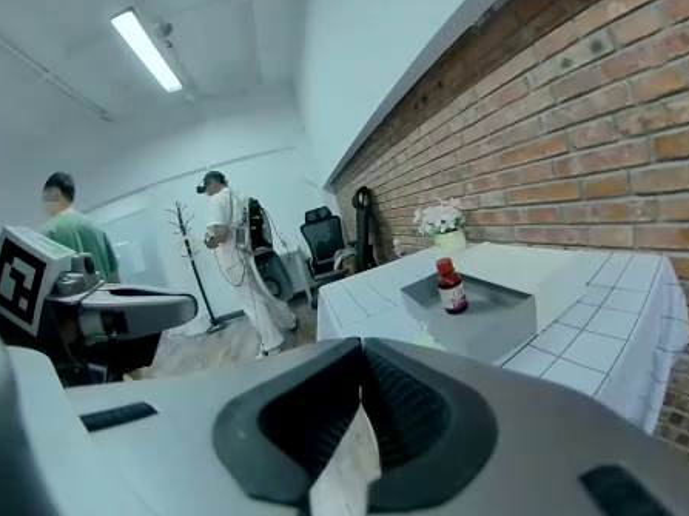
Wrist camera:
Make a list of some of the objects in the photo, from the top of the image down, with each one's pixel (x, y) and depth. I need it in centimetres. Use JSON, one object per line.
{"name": "black office chair", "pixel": [322, 231], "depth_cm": 297.4}
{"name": "white flower pot", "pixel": [450, 242], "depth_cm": 80.9}
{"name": "red bottle", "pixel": [450, 288], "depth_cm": 40.0}
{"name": "gray tray", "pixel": [498, 319], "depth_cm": 26.2}
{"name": "coat rack", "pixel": [216, 324], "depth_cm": 287.7}

